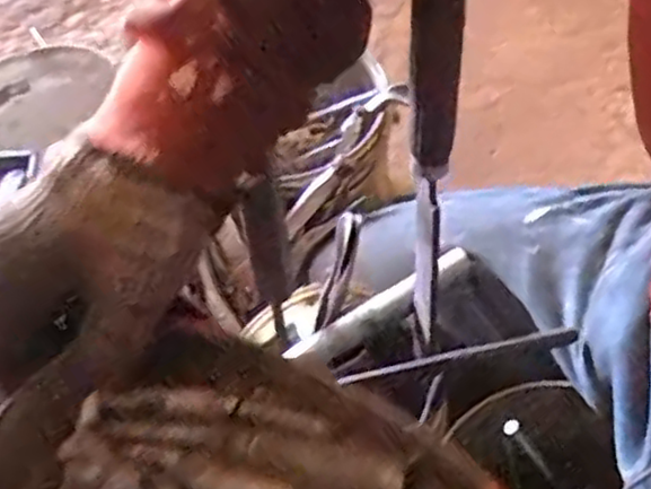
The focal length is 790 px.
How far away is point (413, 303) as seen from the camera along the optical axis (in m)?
0.567

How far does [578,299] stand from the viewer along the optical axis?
527 millimetres

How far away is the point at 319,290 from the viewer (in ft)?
2.032

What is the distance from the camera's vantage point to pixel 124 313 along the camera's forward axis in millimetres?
351

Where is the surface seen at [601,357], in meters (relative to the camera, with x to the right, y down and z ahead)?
(0.174, 0.072, 0.482)

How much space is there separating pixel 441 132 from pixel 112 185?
207 millimetres

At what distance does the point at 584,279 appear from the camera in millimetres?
530

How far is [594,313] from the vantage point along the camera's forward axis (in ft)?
1.618

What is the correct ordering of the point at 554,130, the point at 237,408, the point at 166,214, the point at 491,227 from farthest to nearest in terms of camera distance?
1. the point at 554,130
2. the point at 491,227
3. the point at 237,408
4. the point at 166,214

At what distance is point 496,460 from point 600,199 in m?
0.200

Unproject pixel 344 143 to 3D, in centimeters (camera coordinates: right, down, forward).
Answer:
(1.9, -9.5, 75.3)

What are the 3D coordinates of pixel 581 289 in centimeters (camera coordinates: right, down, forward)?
(17.7, 3.2, 52.9)

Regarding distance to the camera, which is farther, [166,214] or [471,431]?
[471,431]

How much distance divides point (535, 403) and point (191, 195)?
314 mm

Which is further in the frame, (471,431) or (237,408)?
(471,431)

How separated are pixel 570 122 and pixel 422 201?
476 millimetres

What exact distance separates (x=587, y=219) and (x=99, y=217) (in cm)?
35.4

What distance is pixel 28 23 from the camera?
1.100 m

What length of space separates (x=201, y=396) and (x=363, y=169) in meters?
0.388

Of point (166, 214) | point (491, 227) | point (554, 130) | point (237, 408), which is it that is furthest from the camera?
point (554, 130)

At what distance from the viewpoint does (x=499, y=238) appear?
57.7 centimetres

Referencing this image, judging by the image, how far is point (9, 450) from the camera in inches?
14.64
